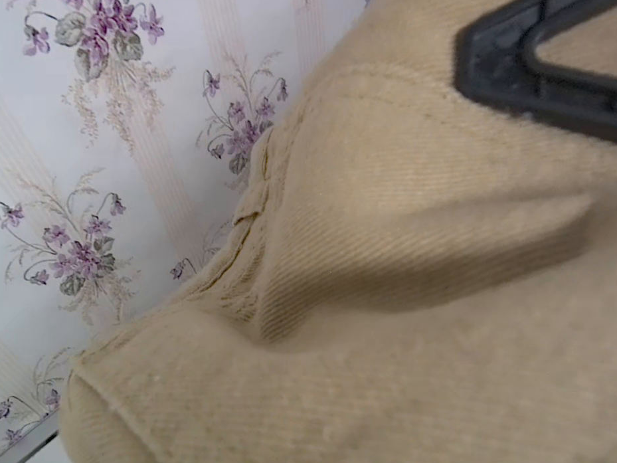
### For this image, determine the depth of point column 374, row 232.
117 mm.

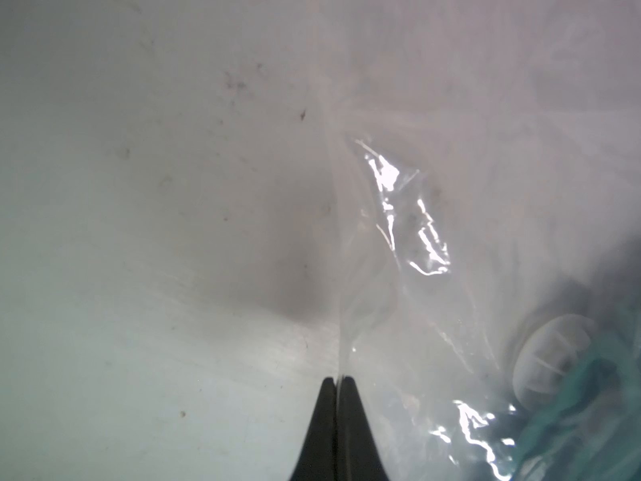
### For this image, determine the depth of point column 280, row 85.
92 mm.

